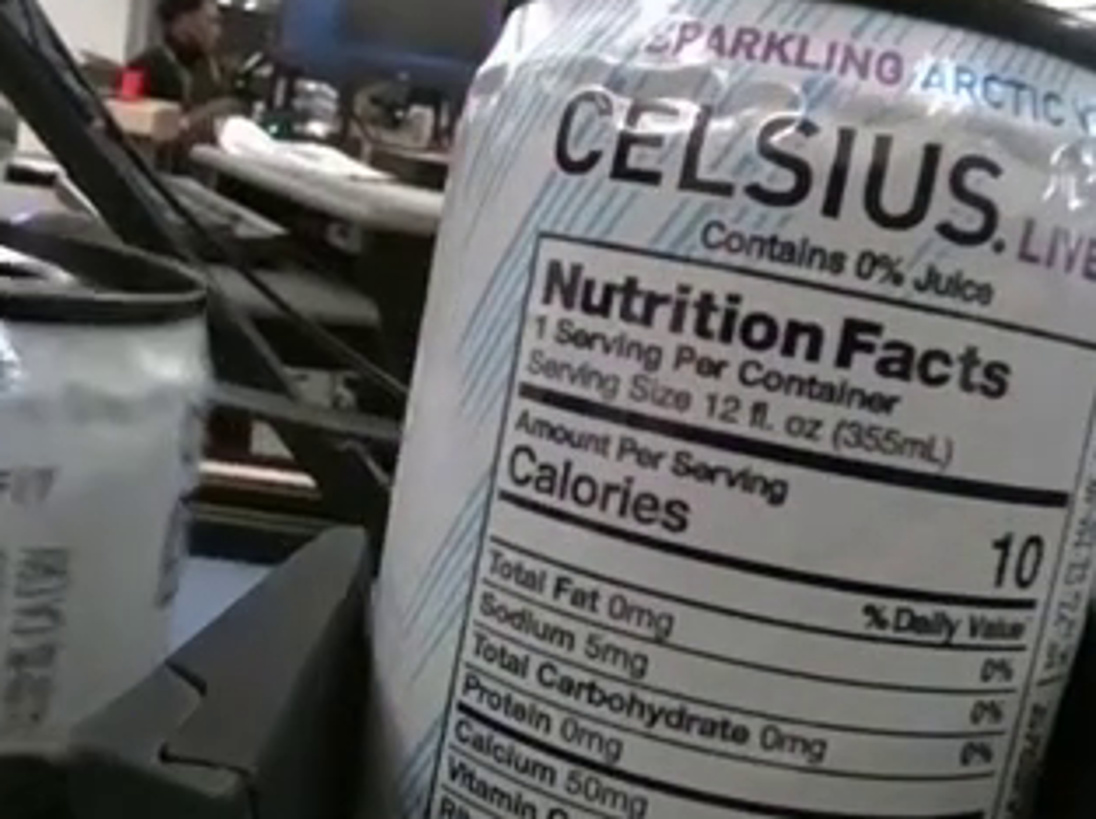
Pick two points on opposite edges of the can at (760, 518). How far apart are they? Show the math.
Real span ≈ 5.0 cm
Edge pixels: (400, 455), (1090, 576)
Span in pixels = √((1090 - 400)² + (576 - 455)²) = 701 px
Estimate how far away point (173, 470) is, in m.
0.109
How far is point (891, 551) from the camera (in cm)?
7.2
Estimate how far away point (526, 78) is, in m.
0.079
